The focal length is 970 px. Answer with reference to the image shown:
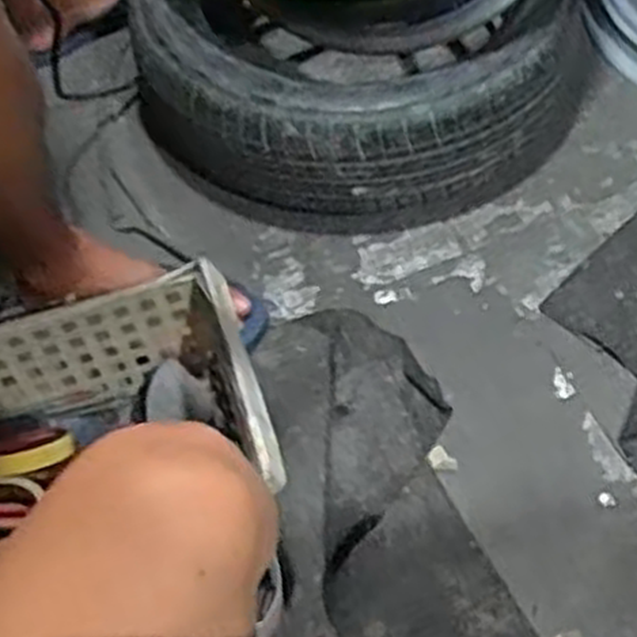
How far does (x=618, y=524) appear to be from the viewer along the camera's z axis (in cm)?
83.9

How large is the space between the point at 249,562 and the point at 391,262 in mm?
649

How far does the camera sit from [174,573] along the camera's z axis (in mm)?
428

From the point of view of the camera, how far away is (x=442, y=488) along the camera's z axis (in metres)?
0.886

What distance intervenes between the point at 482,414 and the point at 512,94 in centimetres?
34.0

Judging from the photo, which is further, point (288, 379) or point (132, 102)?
point (132, 102)

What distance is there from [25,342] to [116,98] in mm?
441

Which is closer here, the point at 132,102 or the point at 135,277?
the point at 135,277

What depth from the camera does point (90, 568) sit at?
43.4 centimetres

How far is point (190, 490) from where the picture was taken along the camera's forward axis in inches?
17.09

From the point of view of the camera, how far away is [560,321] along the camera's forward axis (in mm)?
965

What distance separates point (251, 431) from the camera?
0.780 m

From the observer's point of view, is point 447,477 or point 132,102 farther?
point 132,102

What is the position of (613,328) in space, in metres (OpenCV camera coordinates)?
(0.297, 0.010, 0.952)

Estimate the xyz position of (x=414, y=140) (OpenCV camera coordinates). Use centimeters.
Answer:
(9.9, -18.2, 98.8)

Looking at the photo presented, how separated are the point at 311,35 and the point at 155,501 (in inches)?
36.05

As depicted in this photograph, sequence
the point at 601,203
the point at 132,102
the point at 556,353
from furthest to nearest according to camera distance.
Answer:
the point at 132,102 > the point at 601,203 > the point at 556,353

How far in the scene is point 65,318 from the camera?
89.5 centimetres

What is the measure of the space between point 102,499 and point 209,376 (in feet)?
1.787

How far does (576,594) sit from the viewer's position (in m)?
0.808

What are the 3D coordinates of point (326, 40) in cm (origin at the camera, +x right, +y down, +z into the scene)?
(1.2, -35.0, 122.7)

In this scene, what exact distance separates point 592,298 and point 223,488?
0.643 metres

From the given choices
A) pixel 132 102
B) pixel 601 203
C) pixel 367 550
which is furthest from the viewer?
pixel 132 102
